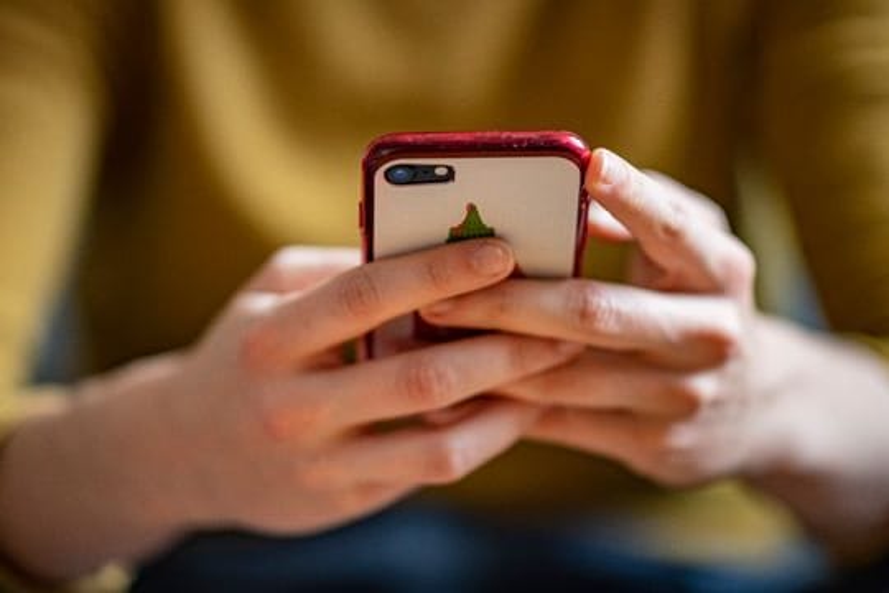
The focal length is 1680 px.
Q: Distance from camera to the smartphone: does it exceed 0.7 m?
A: no
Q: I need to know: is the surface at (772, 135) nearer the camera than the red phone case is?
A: no
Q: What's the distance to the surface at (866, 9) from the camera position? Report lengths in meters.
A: 0.632 m
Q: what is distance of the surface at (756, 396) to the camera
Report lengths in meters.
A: 0.638 m
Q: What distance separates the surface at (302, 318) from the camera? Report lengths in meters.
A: 0.561 m
